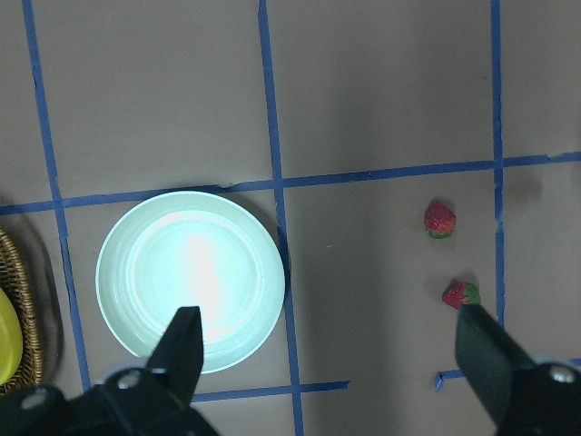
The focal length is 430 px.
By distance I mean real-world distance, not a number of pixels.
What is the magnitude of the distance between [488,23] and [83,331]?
1.803 feet

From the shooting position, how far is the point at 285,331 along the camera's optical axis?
479mm

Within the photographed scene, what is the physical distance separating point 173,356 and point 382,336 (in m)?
0.40

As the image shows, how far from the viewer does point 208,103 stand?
0.44 meters

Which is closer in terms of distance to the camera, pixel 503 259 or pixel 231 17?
pixel 231 17

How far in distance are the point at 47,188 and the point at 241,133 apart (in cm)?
21.7

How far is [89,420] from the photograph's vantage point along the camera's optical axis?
0.310 ft

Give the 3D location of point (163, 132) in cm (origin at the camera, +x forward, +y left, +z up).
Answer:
(44.8, 14.1, 8.8)

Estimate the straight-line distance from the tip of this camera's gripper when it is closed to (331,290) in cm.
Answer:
31.8

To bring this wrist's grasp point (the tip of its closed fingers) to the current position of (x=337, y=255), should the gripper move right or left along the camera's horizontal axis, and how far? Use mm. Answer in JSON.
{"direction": "right", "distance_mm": 32}

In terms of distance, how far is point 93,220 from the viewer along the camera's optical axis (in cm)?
45.9

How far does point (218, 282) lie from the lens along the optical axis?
0.46m

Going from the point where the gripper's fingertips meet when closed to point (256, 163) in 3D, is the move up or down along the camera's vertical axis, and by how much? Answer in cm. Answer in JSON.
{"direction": "up", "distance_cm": 9.5}

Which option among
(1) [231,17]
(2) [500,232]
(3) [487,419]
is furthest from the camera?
(3) [487,419]

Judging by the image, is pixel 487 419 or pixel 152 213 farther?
pixel 487 419

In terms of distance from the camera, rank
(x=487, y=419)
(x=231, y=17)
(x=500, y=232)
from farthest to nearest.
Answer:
(x=487, y=419) → (x=500, y=232) → (x=231, y=17)

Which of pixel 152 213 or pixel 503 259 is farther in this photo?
pixel 503 259

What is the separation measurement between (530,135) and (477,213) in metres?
0.10

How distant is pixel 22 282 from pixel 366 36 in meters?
0.43

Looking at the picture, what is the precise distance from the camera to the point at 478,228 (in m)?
0.47

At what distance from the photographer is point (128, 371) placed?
102 millimetres

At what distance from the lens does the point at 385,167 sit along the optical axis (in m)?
0.46

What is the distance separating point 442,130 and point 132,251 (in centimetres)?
35.5

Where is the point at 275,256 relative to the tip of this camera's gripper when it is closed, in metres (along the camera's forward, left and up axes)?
(0.287, 0.035, -0.004)

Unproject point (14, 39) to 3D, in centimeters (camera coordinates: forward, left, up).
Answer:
(43.2, 29.0, 18.1)

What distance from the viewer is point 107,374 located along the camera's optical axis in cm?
48.3

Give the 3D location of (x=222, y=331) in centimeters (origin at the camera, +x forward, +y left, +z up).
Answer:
(47.0, 8.3, -12.8)
